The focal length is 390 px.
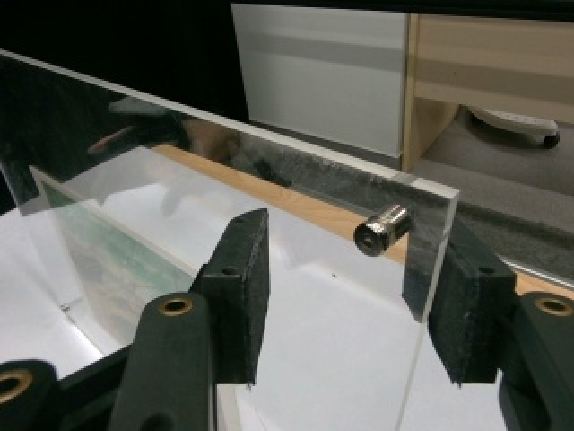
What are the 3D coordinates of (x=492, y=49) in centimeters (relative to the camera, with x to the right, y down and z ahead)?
(58.9, -47.5, 107.9)

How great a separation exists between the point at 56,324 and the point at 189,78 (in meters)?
1.096

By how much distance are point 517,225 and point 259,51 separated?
1.108m

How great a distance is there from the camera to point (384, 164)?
149.3 cm

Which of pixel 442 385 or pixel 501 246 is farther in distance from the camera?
pixel 501 246

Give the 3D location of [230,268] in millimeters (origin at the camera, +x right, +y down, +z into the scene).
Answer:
(-11, 10, 76)

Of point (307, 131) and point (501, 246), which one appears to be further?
point (307, 131)

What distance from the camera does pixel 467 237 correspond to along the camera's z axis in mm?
84

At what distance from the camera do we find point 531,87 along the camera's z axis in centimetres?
107.8

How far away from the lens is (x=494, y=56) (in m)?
1.089

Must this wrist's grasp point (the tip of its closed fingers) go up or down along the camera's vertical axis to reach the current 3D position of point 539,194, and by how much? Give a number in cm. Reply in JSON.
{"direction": "up", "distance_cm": 7.7}

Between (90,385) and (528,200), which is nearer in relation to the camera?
(90,385)

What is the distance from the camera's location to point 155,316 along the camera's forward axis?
6.7cm

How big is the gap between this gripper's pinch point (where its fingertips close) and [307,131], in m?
1.540

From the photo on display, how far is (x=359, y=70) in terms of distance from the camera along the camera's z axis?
52.16 inches

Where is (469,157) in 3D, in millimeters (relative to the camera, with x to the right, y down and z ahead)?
(729, -233, 1518)

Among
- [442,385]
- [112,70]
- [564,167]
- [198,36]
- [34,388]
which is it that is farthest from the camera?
[564,167]

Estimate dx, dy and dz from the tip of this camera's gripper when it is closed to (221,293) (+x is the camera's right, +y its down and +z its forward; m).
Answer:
(-0.027, 0.008, -0.038)

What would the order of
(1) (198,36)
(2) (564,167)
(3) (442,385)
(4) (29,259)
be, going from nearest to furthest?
(3) (442,385)
(4) (29,259)
(1) (198,36)
(2) (564,167)

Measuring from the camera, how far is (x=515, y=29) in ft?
3.336

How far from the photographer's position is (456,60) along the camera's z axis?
3.797ft

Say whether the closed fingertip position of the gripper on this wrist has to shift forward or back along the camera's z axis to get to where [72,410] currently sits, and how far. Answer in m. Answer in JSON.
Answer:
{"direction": "back", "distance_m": 0.050}

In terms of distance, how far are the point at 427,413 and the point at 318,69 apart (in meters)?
1.325

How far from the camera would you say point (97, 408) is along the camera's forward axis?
0.063 meters

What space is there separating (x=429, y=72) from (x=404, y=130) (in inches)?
8.51

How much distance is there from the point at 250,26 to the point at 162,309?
1563 millimetres

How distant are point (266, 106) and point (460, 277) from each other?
5.376 feet
